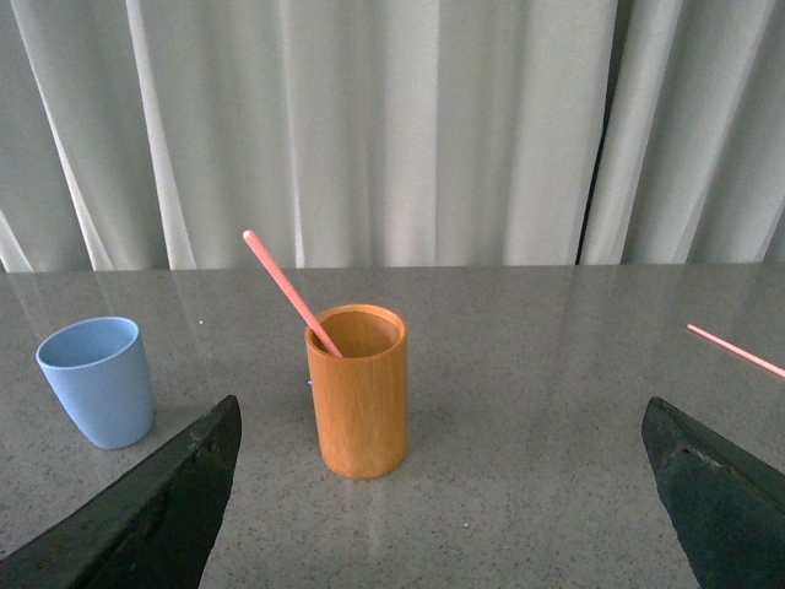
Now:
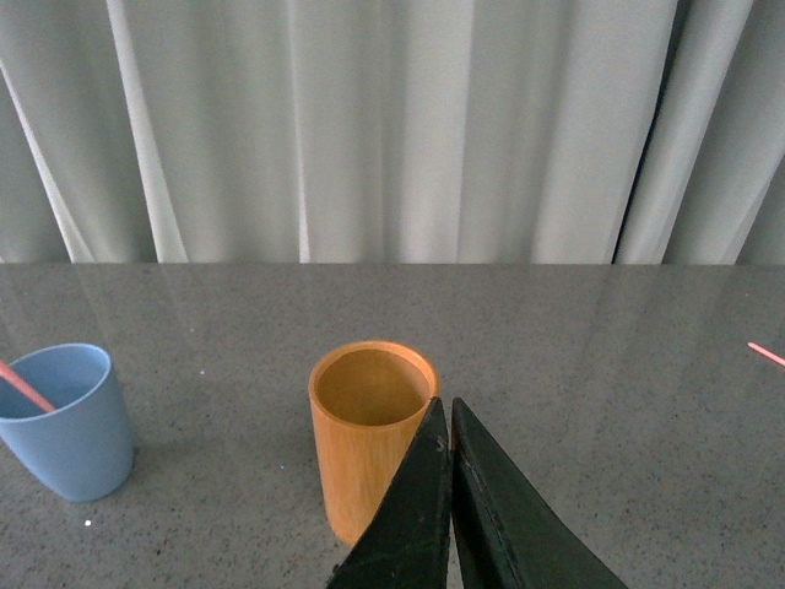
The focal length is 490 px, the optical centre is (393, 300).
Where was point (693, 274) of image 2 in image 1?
[647, 271]
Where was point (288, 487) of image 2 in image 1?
[283, 438]
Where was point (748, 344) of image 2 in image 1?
[688, 326]
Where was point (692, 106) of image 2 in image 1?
[632, 123]
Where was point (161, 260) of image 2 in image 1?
[173, 267]
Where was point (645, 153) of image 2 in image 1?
[597, 166]
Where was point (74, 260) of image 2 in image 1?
[96, 269]
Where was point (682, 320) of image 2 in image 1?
[632, 308]
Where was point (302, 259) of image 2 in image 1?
[297, 265]
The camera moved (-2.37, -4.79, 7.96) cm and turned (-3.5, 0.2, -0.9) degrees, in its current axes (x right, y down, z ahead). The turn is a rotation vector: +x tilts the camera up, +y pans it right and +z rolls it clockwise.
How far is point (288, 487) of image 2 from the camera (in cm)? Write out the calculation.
In image 1: (283, 438)
Lens distortion: small
Corrected for the turn = (283, 438) rotated by (3.5, -0.2, 0.9) degrees = (281, 405)
Parallax in y = 405 - 487 = -82 px
Pixels from centre = 405 - 300 = 105 px
Depth = (focal length × move down - pixels from centre × move ahead) / parallax = (490 × (-4.79) - 105 × 7.96) / (-82) = (-2347.1 - 835.8) / (-82) = -3182.9 / (-82) = 38.8 cm
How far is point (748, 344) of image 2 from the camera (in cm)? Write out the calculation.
In image 1: (688, 326)
Lens distortion: small
Corrected for the turn = (688, 326) rotated by (3.5, -0.2, 0.9) degrees = (685, 301)
Parallax in x = 685 - 748 = -63 px
Pixels from centre = 685 - 393 = 292 px
Depth = (focal length × move right - pixels from centre × move ahead) / parallax = (490 × (-2.37) - 292 × 7.96) / (-63) = (-1161.3 - 2324.32) / (-63) = -3485.62 / (-63) = 55.3 cm
